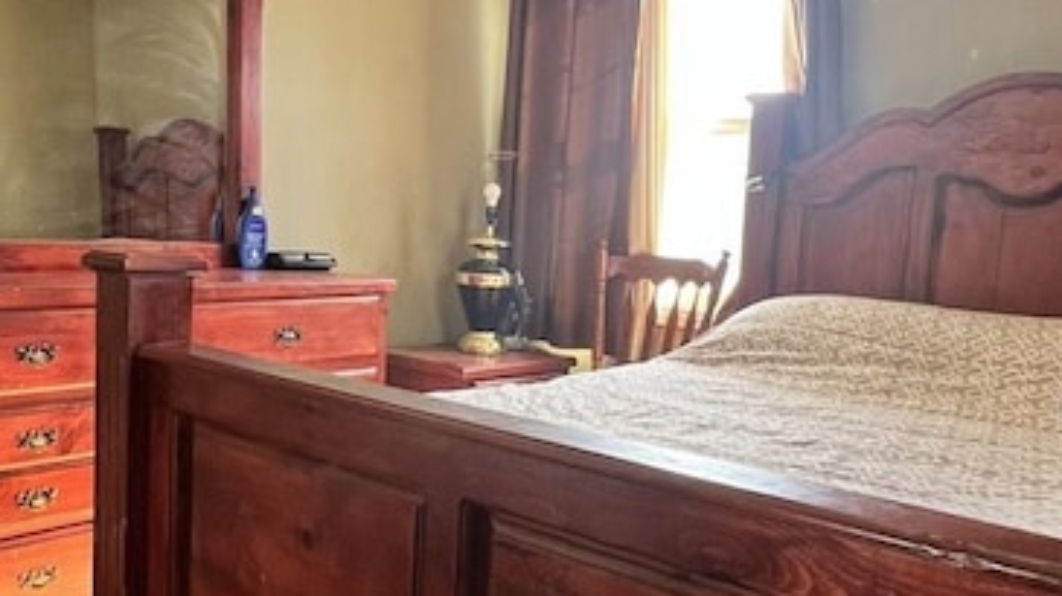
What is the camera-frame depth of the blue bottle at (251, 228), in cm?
316.4
